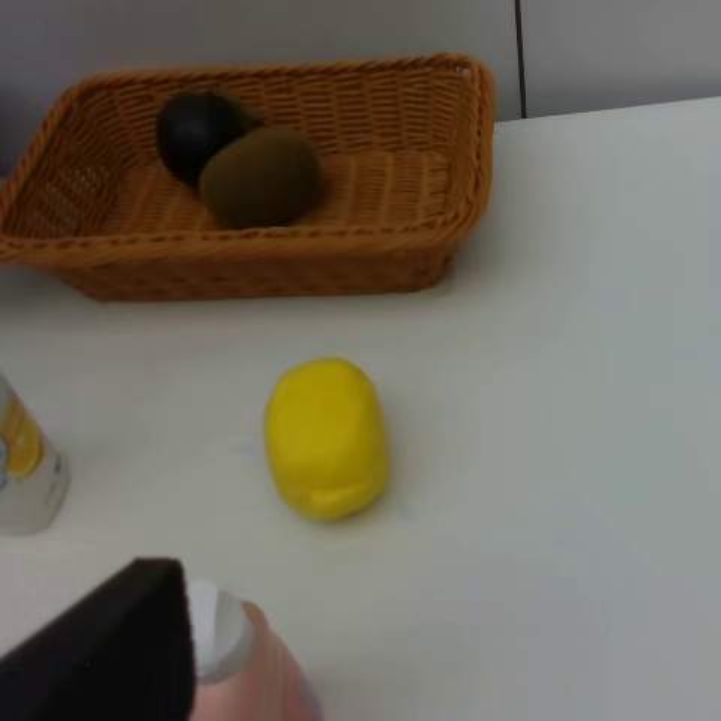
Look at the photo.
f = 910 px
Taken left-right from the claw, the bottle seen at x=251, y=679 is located 7.5 centimetres to the left.
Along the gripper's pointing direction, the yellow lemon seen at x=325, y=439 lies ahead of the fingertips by 26.7 centimetres.
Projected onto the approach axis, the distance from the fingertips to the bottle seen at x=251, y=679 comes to 14.3 centimetres.
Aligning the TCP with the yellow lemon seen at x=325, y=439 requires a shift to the left.
